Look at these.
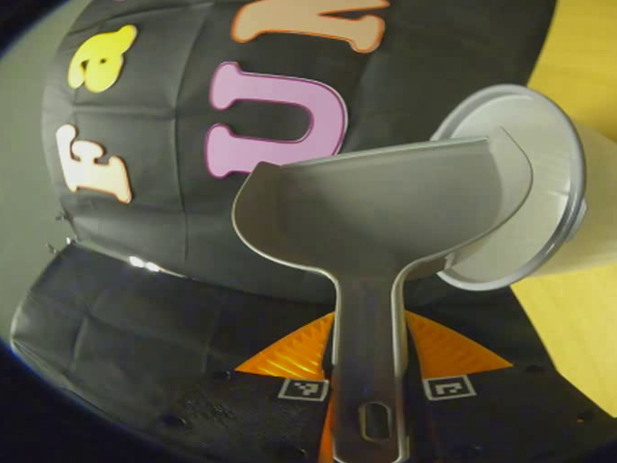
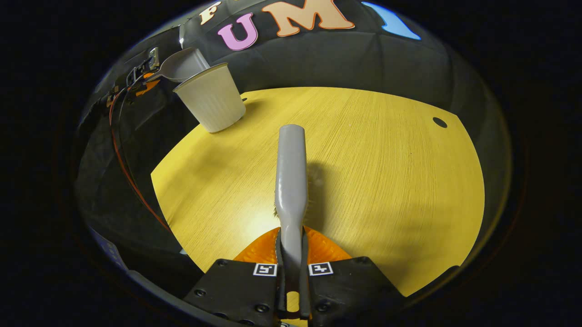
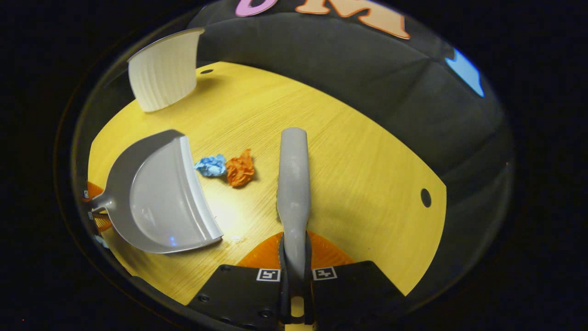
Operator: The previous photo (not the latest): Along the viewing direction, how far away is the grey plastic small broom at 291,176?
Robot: 12.4 centimeters.
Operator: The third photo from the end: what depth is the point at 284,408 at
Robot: 6.4 centimeters.
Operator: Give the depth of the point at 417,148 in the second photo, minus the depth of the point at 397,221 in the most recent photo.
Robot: -3.3 centimeters.
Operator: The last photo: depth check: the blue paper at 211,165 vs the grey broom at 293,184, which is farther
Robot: The blue paper.
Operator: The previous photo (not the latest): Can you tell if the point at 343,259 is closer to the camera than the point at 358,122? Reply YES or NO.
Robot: YES.
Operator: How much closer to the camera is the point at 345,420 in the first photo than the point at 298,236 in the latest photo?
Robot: 2.7 centimeters.
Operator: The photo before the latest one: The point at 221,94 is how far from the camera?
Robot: 26.6 centimeters.
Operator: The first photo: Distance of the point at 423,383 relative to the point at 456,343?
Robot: 3.6 centimeters.
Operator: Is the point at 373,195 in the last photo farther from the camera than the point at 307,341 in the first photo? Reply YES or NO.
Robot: YES.
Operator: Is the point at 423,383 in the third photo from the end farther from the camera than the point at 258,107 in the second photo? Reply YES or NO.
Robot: NO.
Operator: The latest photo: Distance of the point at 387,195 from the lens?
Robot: 22.7 centimeters.
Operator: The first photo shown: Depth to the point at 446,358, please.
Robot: 8.4 centimeters.
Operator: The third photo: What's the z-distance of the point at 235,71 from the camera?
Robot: 39.8 centimeters.
